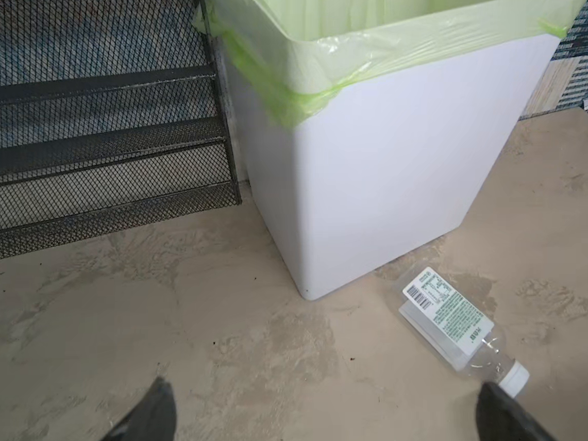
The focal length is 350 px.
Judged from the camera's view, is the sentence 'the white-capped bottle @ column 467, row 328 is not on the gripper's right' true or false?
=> false
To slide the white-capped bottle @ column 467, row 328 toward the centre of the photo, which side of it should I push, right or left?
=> right
